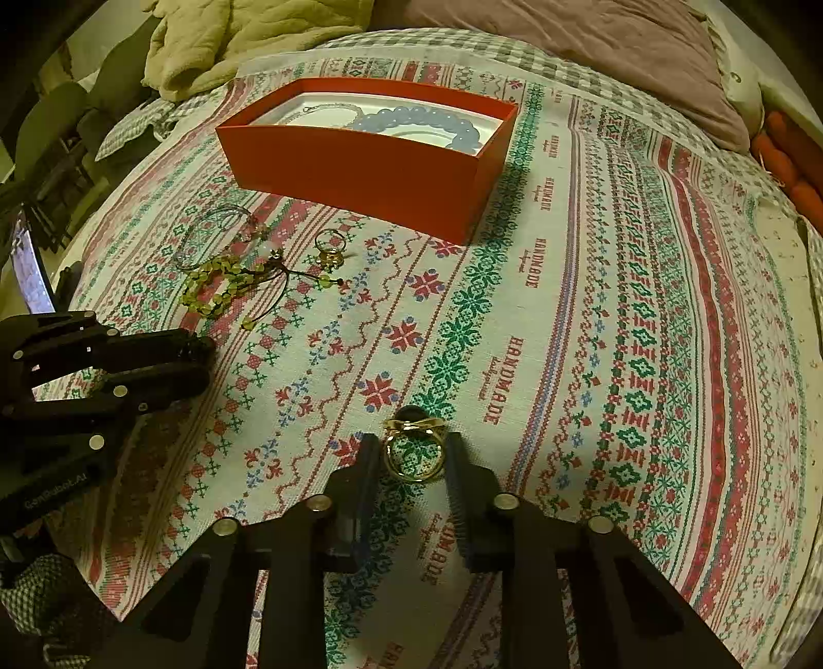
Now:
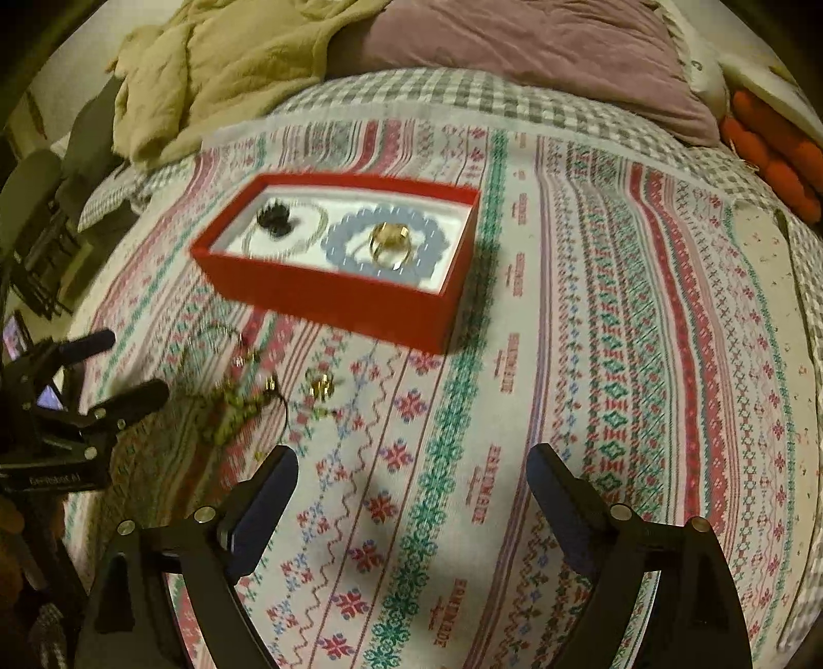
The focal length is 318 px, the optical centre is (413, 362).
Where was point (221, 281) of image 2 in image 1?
[244, 161]
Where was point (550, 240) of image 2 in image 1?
[580, 174]
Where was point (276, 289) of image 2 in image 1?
[300, 163]
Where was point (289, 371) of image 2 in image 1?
[297, 245]
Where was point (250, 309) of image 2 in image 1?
[265, 195]
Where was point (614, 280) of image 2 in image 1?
[640, 220]
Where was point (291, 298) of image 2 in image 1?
[314, 176]
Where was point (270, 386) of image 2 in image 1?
[274, 258]
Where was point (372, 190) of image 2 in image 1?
[409, 98]
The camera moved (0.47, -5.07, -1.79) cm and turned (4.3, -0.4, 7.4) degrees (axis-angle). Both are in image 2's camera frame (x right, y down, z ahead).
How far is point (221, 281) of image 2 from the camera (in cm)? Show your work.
Same point in image 1: (244, 161)
Lens distortion: too large to triangulate
Depth ≈ 19.0 cm
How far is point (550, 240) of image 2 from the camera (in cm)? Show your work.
Same point in image 1: (580, 174)
Lens distortion: too large to triangulate
Depth ≈ 21.5 cm
